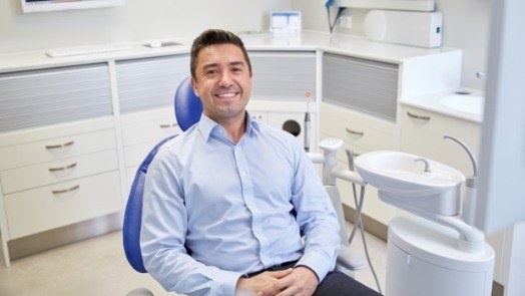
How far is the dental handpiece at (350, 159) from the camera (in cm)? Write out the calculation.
Edges: (348, 148), (352, 170)
Actual size ~ 7.8 cm
Size in the image = sqrt((352 - 348)**2 + (170 - 148)**2) = 22 px
Focal length ~ 560 px
Distance from the camera = focal length * actual size / size in the image = 560 * 7.8 / 22 = 198.5 cm
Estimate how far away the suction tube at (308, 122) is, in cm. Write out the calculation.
Edges: (308, 92), (306, 151)
Actual size ~ 21.0 cm
Size in the image = sqrt((308 - 306)**2 + (151 - 92)**2) = 59 px
Distance from the camera = focal length * actual size / size in the image = 560 * 21.0 / 59 = 199.3 cm
